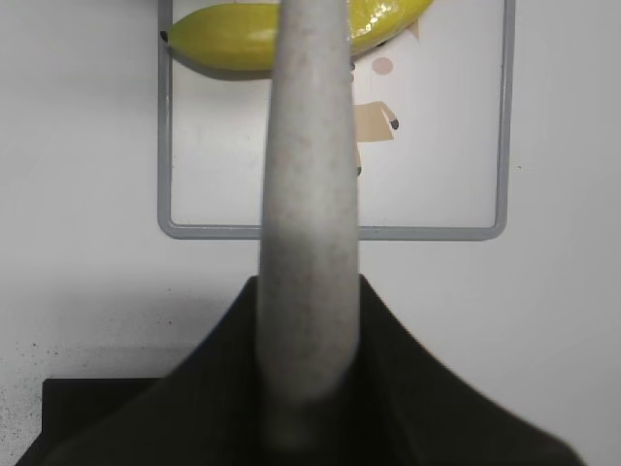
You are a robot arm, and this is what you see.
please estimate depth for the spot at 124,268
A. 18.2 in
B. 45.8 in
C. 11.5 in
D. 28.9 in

C. 11.5 in

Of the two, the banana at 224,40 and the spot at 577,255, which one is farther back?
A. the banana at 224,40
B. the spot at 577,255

B. the spot at 577,255

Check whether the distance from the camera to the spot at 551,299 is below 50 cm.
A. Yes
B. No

A. Yes

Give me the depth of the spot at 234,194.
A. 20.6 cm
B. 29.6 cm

B. 29.6 cm

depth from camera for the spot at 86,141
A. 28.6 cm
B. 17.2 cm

A. 28.6 cm

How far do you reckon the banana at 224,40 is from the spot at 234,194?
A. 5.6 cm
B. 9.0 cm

B. 9.0 cm

